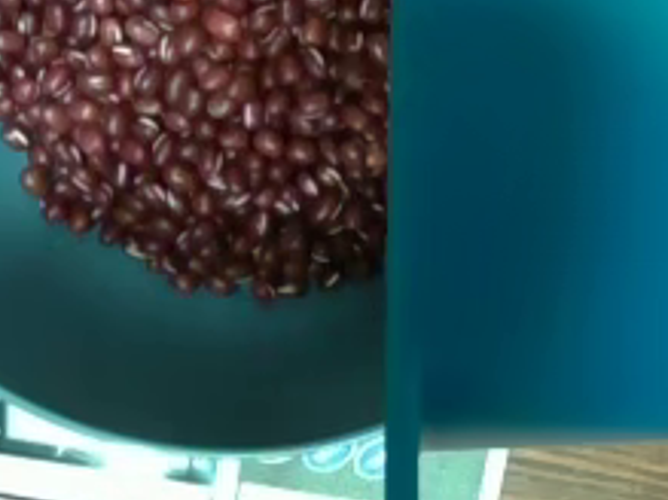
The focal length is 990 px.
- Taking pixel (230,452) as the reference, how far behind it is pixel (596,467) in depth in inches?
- 3.9 inches.
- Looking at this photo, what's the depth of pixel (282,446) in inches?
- 7.4 inches.
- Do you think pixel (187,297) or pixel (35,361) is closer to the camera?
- Pixel (35,361).
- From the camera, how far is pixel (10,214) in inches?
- 8.9 inches.
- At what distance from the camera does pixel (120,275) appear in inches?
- 9.1 inches.
